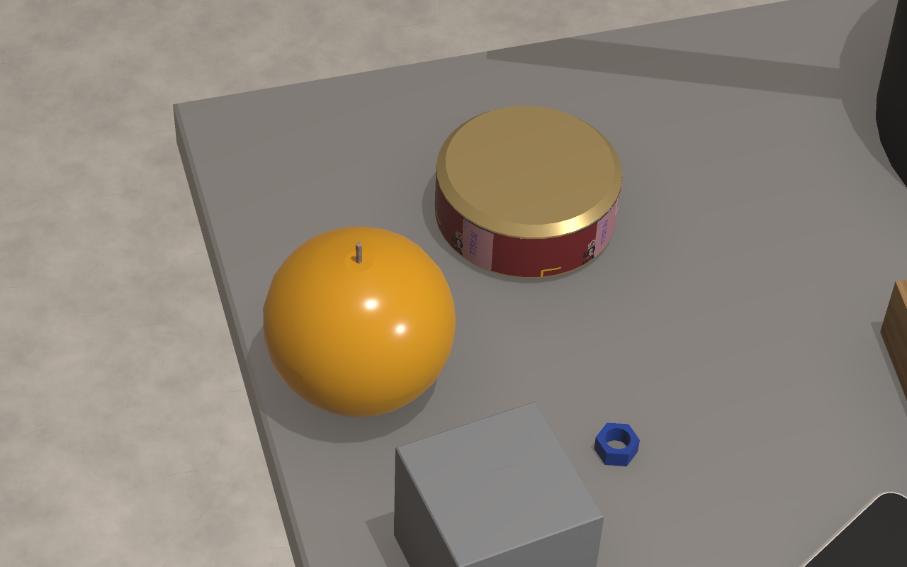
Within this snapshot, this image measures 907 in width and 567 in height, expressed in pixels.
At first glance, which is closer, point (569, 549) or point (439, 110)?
point (569, 549)

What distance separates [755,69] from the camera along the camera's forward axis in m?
0.986

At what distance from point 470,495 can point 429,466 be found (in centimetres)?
2.0

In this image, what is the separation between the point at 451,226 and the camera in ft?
2.892

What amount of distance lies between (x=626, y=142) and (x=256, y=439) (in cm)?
109.9

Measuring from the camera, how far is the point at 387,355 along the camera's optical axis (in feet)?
2.562

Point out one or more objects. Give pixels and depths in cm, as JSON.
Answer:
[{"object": "can", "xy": [527, 191], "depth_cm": 87.4}]

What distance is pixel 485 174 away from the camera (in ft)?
2.887

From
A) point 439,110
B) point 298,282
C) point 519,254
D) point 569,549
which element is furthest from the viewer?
point 439,110

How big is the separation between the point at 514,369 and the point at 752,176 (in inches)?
6.69

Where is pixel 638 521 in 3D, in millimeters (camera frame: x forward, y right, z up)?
(798, 76, -97)

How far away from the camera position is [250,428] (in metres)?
1.993

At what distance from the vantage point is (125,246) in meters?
2.157

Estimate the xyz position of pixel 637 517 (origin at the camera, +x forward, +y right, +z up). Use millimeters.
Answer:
(799, 75, -96)

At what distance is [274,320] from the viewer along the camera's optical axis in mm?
794

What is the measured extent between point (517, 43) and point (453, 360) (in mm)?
1591

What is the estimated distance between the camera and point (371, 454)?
32.13 inches

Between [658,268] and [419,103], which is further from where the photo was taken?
[419,103]
